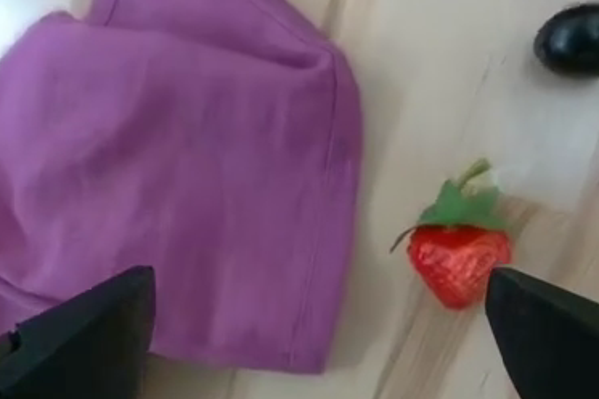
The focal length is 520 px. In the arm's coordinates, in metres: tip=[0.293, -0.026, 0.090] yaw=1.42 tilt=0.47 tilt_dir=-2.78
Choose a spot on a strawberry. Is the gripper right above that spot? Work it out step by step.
Strawberry: pixel (461, 253)
Going straight down, the gripper lands at: (363, 259)
Gap right in the picture ~ 0.035 m
Gap up in the picture ~ 0.004 m
Picture right, in the arm's axes = (cos(yaw), sin(yaw)) = (cos(1.42), sin(1.42)) = (0.150, 0.989)
Picture up, in the arm's axes = (-sin(yaw), cos(yaw)) = (-0.989, 0.150)
Move = gap right * picture right + gap up * picture up = 0.035 * (0.150, 0.989) + 0.004 * (-0.989, 0.150) = (0.001, 0.035) m
Goal = tip + move = (0.293, -0.026) + (0.001, 0.035) = (0.294, 0.009) m
Length of the move = sqrt(0.001**2 + 0.035**2) = 0.035 m
Lined up (within 0.02 m)? 0.035 >= 0.02, so no
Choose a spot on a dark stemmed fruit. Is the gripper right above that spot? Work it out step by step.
Dark stemmed fruit: pixel (580, 39)
Going straight down, the gripper lands at: (363, 259)
Gap right in the picture ~ 0.074 m
Gap up in the picture ~ 0.075 m
Picture right, in the arm's axes = (cos(yaw), sin(yaw)) = (cos(1.42), sin(1.42)) = (0.150, 0.989)
Picture up, in the arm's axes = (-sin(yaw), cos(yaw)) = (-0.989, 0.150)
Move = gap right * picture right + gap up * picture up = 0.074 * (0.150, 0.989) + 0.075 * (-0.989, 0.150) = (-0.063, 0.084) m
Goal = tip + move = (0.293, -0.026) + (-0.063, 0.084) = (0.230, 0.058) m
Length of the move = sqrt((-0.063)**2 + 0.084**2) = 0.105 m
Lined up (within 0.02 m)? 0.105 >= 0.02, so no
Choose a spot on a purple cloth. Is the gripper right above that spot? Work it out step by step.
Purple cloth: pixel (79, 179)
Going straight down, the gripper lands at: (363, 259)
Gap right in the picture ~ -0.111 m
Gap up in the picture ~ 0.032 m
Picture right, in the arm's axes = (cos(yaw), sin(yaw)) = (cos(1.42), sin(1.42)) = (0.150, 0.989)
Picture up, in the arm's axes = (-sin(yaw), cos(yaw)) = (-0.989, 0.150)
Move = gap right * picture right + gap up * picture up = -0.111 * (0.150, 0.989) + 0.032 * (-0.989, 0.150) = (-0.048, -0.105) m
Goal = tip + move = (0.293, -0.026) + (-0.048, -0.105) = (0.245, -0.131) m
Length of the move = sqrt((-0.048)**2 + (-0.105)**2) = 0.115 m
Lined up (within 0.02 m)? 0.115 >= 0.02, so no
